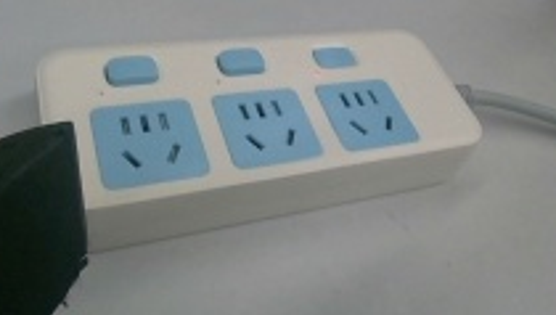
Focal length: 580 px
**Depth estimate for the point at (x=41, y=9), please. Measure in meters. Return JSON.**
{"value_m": 0.266}

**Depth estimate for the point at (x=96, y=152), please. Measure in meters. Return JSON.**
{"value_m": 0.188}

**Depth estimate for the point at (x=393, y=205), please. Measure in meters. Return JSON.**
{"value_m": 0.237}

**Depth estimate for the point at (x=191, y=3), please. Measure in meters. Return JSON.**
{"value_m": 0.291}

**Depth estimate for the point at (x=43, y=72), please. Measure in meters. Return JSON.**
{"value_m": 0.206}

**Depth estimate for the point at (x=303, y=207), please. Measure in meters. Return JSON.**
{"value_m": 0.222}

